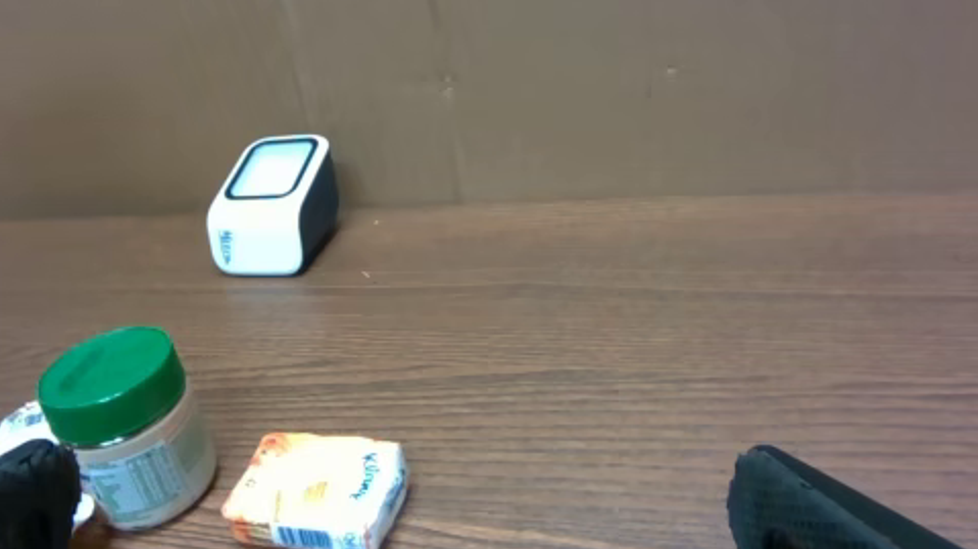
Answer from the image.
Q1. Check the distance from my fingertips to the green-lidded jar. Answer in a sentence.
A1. The straight-line distance between the gripper tips and the green-lidded jar is 25.4 cm.

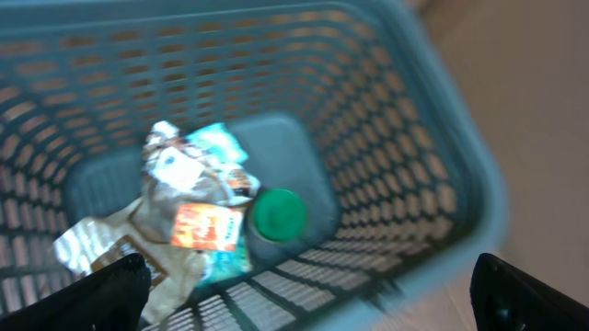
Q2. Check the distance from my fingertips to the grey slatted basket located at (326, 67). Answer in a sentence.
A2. The straight-line distance between the gripper tips and the grey slatted basket is 34.3 cm.

